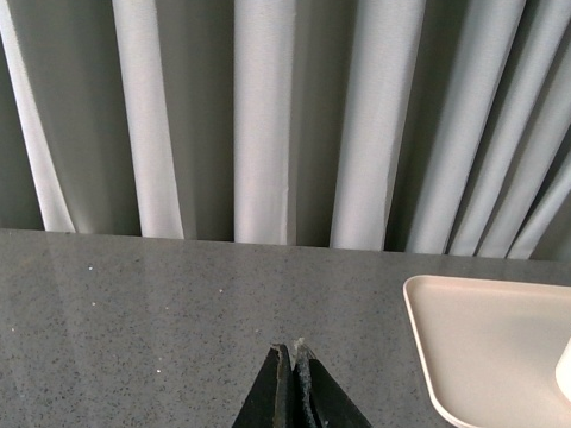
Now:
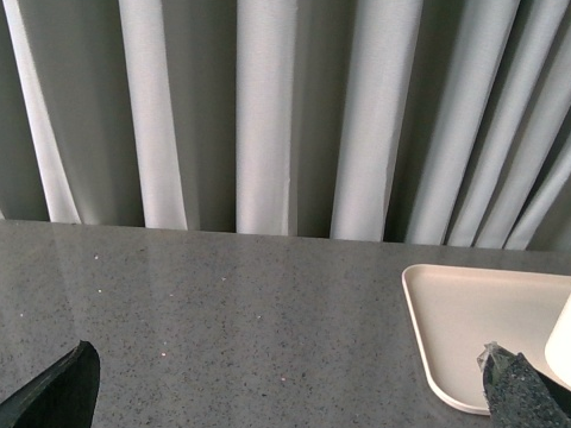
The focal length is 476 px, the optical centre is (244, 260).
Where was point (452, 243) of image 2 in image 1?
[454, 252]
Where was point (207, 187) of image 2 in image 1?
[204, 195]
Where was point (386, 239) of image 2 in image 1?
[386, 248]
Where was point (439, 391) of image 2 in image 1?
[442, 410]
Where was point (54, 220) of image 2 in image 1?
[48, 229]
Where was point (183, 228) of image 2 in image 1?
[180, 237]
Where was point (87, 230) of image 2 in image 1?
[81, 239]
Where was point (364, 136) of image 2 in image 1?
[364, 144]
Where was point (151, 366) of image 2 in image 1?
[145, 384]
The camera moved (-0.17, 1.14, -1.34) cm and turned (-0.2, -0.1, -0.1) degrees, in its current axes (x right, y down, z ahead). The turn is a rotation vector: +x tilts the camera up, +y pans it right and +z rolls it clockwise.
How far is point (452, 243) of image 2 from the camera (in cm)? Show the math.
In image 1: (454, 252)
Lens distortion: small
Without the rotation = (454, 252) rotated by (0.2, 0.1, 0.1) degrees = (455, 251)
Parallax in y = 251 - 243 = 8 px, too small to triangulate
Estimated depth ≈ 64.1 cm
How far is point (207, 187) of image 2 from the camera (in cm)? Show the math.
In image 1: (204, 195)
Lens distortion: small
Without the rotation = (204, 195) rotated by (0.2, 0.1, 0.1) degrees = (205, 193)
Parallax in y = 193 - 187 = 6 px, too small to triangulate
Estimated depth ≈ 65.7 cm
